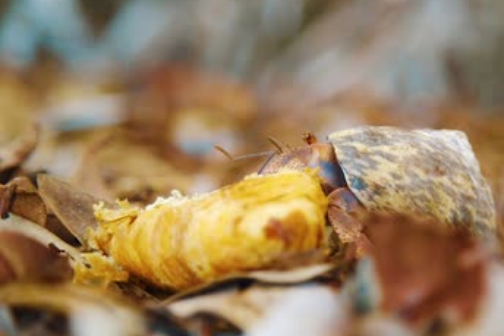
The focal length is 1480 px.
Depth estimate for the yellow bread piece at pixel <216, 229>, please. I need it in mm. 352 millimetres.
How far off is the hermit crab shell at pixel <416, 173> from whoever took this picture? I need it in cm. Roughly 39.8 centimetres from the viewpoint.
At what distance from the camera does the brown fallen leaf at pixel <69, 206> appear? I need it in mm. Around 427 millimetres.
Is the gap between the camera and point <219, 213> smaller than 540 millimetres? Yes
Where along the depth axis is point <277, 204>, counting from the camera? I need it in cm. I'd estimate 35.3 centimetres.
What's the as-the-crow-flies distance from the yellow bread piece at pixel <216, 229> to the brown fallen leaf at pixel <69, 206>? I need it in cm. It's about 9.0 centimetres.
